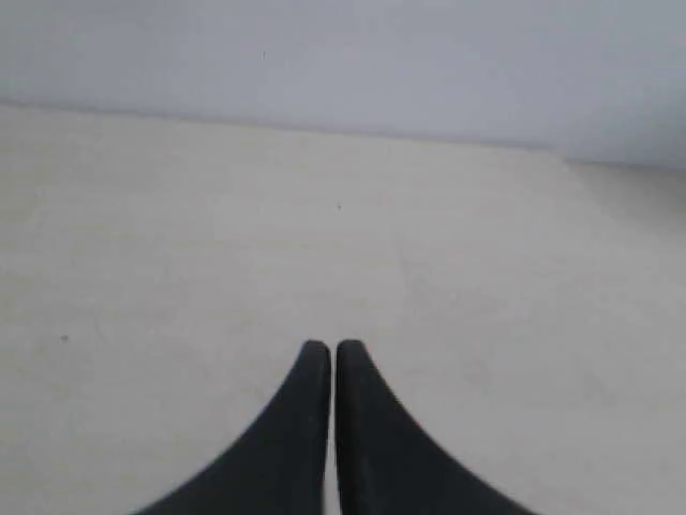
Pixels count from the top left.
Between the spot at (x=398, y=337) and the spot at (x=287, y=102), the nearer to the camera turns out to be the spot at (x=398, y=337).
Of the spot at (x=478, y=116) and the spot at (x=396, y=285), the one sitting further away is the spot at (x=478, y=116).
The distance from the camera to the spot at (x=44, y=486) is 0.263 m.
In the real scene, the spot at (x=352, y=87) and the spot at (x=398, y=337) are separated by 0.358 m, point to point.
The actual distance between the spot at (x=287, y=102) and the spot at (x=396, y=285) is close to 0.310 m.
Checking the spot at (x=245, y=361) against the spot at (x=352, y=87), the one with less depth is the spot at (x=245, y=361).
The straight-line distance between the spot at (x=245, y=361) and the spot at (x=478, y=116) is 0.470 m.
